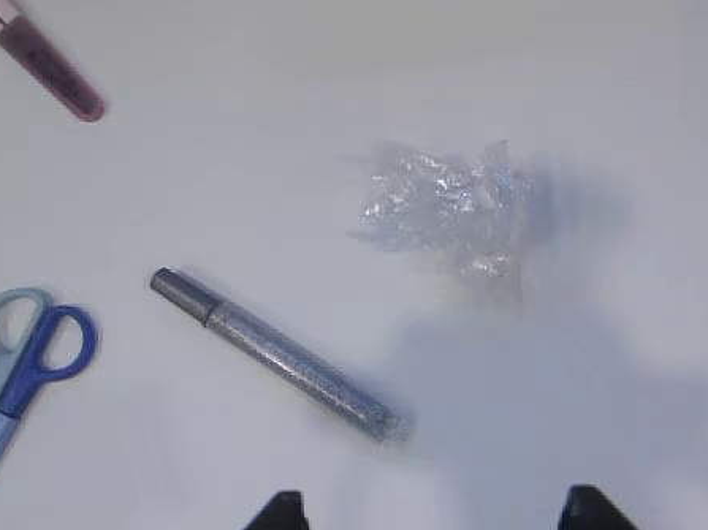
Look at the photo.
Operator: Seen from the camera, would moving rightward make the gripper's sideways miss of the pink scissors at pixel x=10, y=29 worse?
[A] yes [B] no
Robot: A
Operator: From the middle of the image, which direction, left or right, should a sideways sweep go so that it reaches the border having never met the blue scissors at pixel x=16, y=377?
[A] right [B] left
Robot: A
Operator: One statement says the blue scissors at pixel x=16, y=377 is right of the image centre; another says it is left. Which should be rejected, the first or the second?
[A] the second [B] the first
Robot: B
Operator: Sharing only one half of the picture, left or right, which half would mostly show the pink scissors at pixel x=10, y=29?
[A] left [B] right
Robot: A
